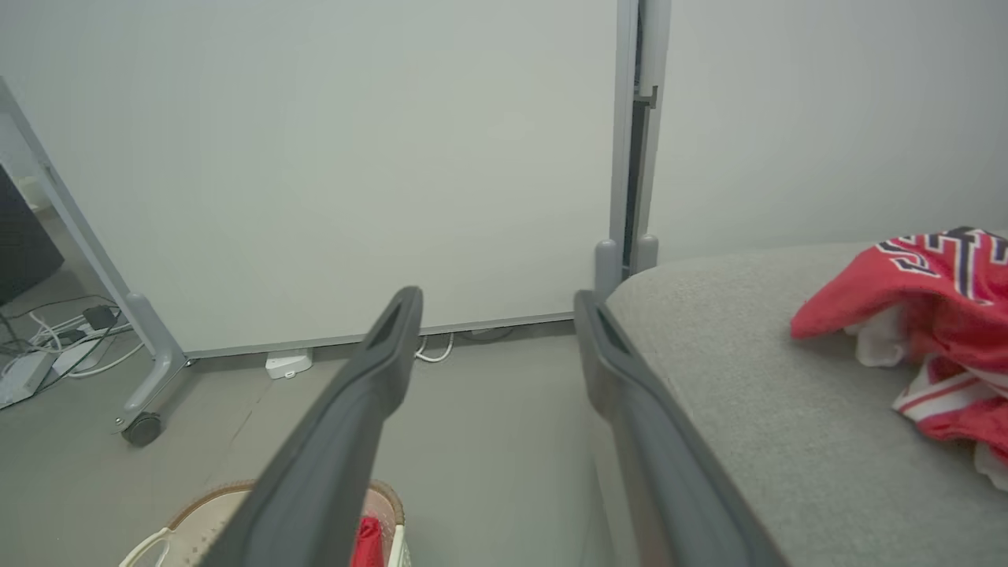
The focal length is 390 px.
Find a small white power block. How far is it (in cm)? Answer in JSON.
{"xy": [288, 363], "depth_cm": 85.6}
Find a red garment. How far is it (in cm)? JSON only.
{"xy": [372, 540], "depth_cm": 45.7}
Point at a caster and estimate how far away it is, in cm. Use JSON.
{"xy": [142, 431], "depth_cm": 72.0}
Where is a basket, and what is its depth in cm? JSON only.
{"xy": [173, 548], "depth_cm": 42.4}
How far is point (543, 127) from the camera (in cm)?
61.7
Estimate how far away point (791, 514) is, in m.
0.200
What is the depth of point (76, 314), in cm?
115.8
